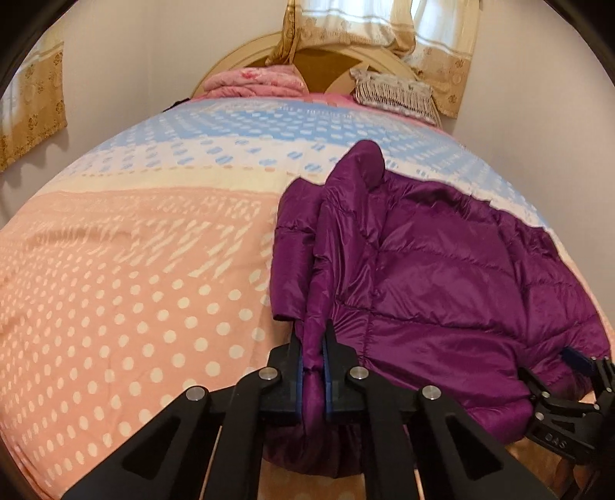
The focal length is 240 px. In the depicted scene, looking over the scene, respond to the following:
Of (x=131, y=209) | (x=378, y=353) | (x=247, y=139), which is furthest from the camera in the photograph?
(x=247, y=139)

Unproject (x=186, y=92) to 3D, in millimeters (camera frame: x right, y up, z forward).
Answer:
(-974, 1375, 1328)

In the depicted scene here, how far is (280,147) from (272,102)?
26.30 inches

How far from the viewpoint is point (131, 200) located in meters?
0.23

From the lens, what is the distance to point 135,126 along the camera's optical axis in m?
0.57

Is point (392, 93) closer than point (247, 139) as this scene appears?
No

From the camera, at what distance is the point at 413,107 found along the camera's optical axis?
3.777 ft

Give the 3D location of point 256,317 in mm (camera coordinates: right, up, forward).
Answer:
(-37, -39, 164)

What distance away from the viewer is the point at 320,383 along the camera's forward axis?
85 mm

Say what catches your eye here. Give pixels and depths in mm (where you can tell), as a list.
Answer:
- striped pillow (391, 94): 1133 mm
- bed cover (134, 289): 152 mm
- folded pink blanket (253, 82): 955 mm
- jacket (441, 277): 145 mm
- round headboard (246, 50)

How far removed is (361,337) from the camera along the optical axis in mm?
120

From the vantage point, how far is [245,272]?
0.19 metres

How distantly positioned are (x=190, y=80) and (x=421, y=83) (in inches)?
68.74

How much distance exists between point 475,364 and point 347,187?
15.1cm

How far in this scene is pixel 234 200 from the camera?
24.8 cm

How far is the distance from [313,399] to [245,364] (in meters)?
0.07

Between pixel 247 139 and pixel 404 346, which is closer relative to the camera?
pixel 404 346

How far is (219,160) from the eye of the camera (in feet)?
1.06
